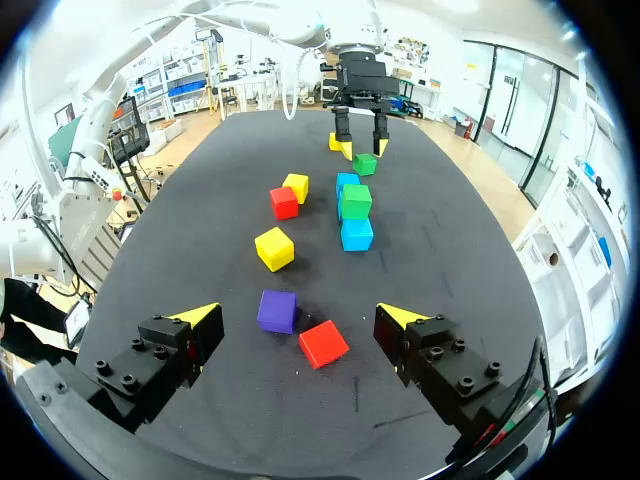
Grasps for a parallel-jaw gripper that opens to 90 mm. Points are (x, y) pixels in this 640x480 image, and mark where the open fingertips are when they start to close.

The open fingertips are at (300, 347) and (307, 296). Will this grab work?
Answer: No

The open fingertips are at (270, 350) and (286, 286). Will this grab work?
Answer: Yes

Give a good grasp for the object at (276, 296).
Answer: [[252, 312], [306, 319]]

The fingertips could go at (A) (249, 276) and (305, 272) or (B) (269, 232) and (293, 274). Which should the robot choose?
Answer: B

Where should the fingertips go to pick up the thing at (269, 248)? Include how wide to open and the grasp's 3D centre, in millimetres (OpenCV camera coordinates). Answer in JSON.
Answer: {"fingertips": [[255, 266], [294, 243]], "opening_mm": 53, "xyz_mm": [-34, 25, 236]}

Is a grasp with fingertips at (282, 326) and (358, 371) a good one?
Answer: No

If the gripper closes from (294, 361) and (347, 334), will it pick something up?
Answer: Yes

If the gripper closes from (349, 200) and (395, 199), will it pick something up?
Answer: No

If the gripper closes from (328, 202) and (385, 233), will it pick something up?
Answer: Yes

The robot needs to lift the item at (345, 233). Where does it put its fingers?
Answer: [[332, 219], [375, 218]]

